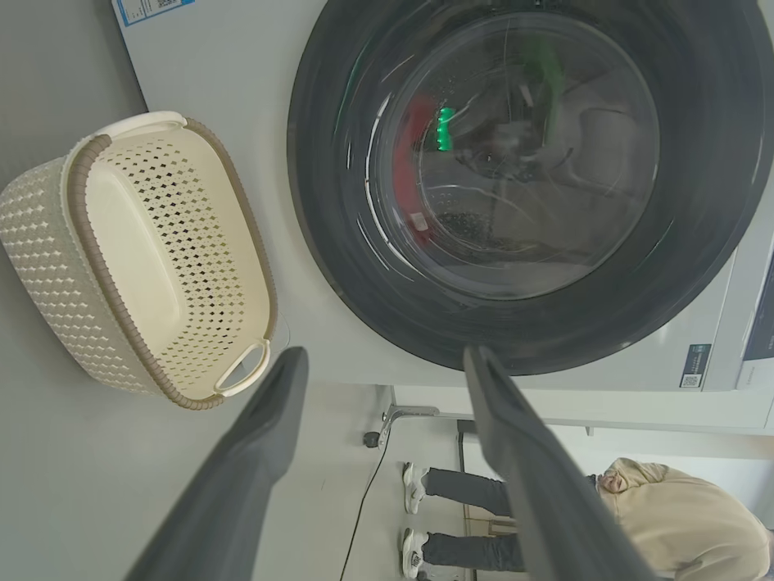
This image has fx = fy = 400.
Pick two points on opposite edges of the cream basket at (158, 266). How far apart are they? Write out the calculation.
Actual size ≈ 20.2 cm
Edges: (51, 328), (250, 215)
Size in the image = √((250 − 51)² + (328 − 215)²) = 229 px
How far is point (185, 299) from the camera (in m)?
0.475
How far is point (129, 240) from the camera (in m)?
0.424
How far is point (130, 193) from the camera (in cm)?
40.7
